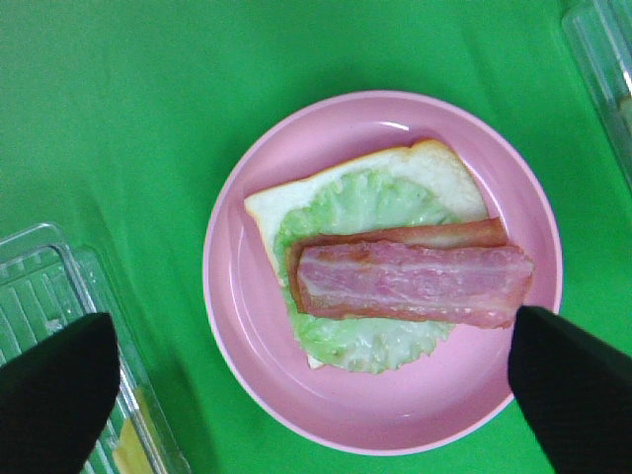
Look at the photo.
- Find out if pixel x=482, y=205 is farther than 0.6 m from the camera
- No
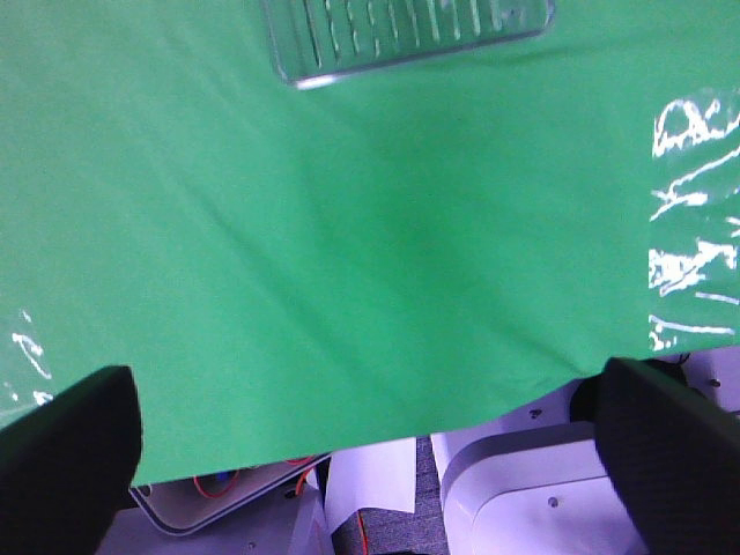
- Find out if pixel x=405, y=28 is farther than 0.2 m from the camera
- Yes
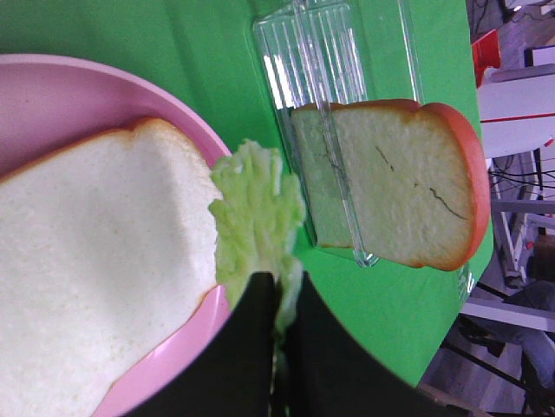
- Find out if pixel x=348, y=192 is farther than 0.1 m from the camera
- Yes
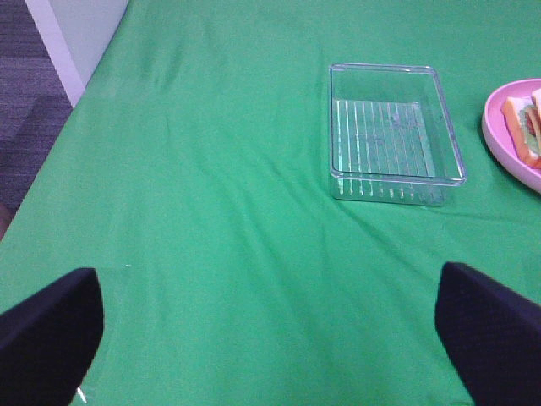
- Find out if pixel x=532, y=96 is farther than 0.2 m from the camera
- Yes
